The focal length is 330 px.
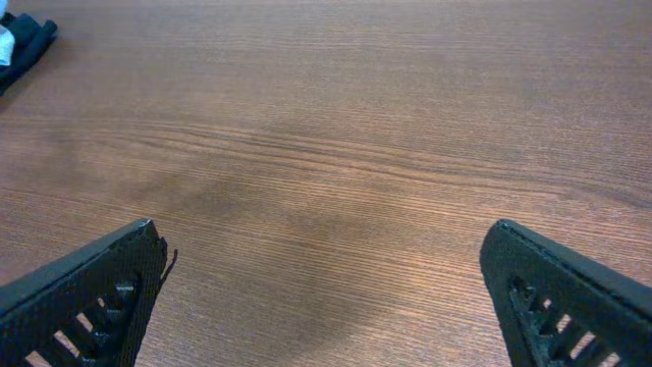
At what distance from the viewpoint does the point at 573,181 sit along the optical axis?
0.840ft

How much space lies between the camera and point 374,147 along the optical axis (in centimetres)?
30.0

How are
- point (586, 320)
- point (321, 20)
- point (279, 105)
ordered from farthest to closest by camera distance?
1. point (321, 20)
2. point (279, 105)
3. point (586, 320)

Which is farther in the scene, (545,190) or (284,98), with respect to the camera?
(284,98)

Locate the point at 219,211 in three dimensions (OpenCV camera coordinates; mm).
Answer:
(-87, 25, 279)

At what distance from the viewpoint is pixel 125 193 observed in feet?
0.993

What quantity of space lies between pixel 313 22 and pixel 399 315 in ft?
1.260

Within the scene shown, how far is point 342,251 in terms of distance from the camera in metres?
0.245

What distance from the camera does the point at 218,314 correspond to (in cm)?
22.8

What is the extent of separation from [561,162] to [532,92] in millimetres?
88

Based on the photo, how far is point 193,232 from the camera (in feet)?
0.882

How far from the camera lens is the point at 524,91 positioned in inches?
12.64

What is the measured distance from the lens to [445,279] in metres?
0.224

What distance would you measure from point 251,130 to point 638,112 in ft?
1.159

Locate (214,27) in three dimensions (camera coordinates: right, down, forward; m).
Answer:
(-0.155, -0.222, 0.471)

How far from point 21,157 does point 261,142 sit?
26.4 centimetres

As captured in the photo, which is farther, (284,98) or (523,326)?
(284,98)

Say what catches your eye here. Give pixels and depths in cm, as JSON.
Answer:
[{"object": "navy cloth", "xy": [22, 46], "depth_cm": 45.7}]
